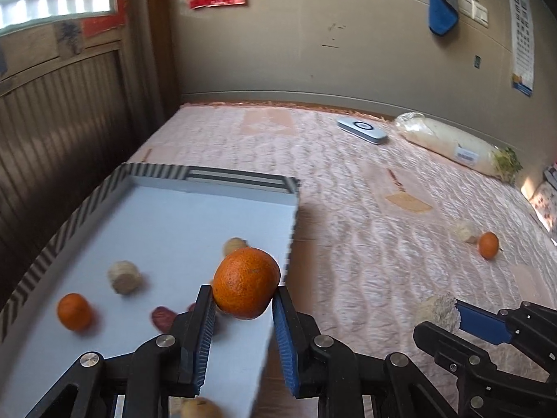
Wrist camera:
How wide should I open the fingers to get around the tangerine at <247, 282>, in cm? A rough figure will do. Answer in a sentence.
To fit around the tangerine at <247, 282>, the fingers should spread 3 centimetres.
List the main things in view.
A round orange fruit in a black gripper, a white tray with small round items in it, part of a second gripper, a pale quilted cover, a long plastic-wrapped package, a small white and blue device and a few small round items on the cover.
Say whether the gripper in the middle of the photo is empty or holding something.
Holding something
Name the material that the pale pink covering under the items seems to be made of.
Quilted fabric
